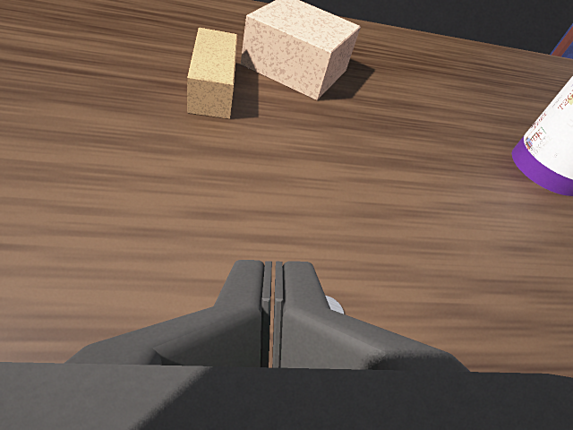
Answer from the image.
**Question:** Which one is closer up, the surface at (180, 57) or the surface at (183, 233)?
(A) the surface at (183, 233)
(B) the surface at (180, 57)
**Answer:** A

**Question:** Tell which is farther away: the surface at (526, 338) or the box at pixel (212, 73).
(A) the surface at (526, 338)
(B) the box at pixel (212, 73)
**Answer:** B

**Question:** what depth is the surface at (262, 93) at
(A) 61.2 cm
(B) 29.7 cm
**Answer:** B

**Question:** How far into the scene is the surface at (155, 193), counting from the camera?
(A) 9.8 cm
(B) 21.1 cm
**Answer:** B

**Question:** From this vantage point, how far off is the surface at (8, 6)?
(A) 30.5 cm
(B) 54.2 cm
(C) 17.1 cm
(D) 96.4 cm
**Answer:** A

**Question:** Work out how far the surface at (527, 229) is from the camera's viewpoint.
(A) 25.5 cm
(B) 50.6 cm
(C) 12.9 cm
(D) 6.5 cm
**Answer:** A

